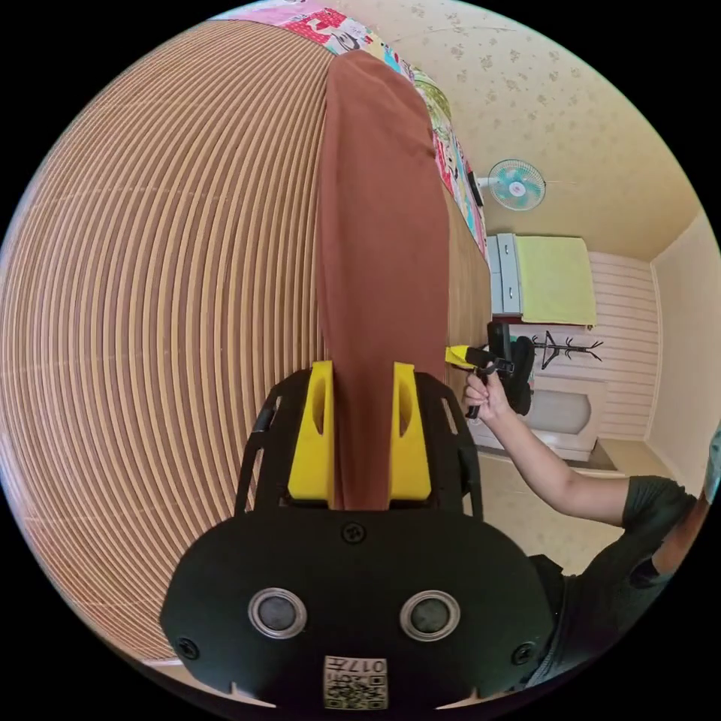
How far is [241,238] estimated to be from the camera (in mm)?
86

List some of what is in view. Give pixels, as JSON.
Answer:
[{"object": "brown pants", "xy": [381, 248]}, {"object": "striped woven mat", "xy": [152, 299]}]
